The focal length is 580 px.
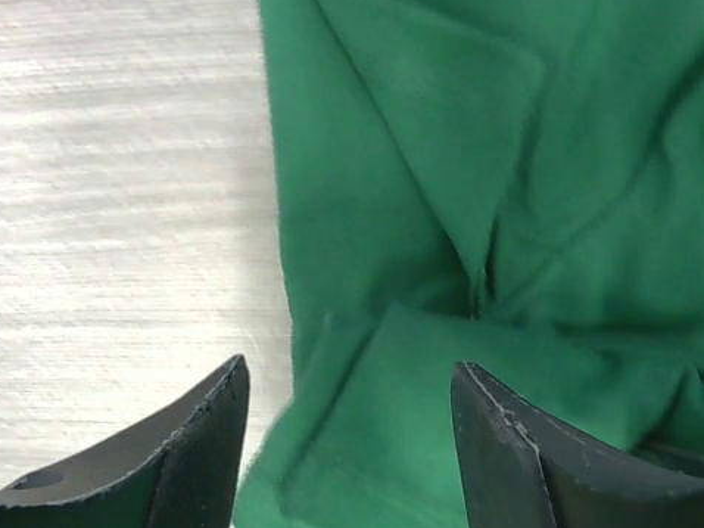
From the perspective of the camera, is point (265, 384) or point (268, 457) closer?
point (268, 457)

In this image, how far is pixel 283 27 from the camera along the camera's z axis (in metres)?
0.208

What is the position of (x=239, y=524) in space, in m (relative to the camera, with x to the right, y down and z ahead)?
(-0.037, 0.084, 0.183)

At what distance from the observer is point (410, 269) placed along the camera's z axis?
21.8 centimetres

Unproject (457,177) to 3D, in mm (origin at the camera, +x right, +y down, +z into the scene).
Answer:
(36, -30, 202)

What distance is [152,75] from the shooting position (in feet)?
0.735

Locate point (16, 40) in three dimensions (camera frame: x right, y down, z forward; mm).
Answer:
(-128, -85, 228)

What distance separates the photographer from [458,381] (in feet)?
0.450

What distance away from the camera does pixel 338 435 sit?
0.183 metres

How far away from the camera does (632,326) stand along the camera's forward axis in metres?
0.207

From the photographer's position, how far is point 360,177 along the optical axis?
0.702 feet

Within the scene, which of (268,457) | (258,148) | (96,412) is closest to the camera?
(268,457)

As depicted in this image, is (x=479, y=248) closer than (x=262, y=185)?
Yes

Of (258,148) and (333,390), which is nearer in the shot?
(333,390)

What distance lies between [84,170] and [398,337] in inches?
5.64

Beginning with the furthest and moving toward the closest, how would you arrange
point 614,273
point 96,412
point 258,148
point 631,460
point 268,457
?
point 96,412, point 258,148, point 614,273, point 268,457, point 631,460

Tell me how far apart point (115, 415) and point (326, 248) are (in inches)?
4.81

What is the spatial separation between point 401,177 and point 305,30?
0.198 ft

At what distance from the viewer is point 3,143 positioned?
0.236 m

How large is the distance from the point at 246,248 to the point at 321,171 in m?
0.044

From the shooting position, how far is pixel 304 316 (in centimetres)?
22.4

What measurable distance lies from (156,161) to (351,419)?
12.6 centimetres

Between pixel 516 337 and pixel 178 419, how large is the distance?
12.3 cm
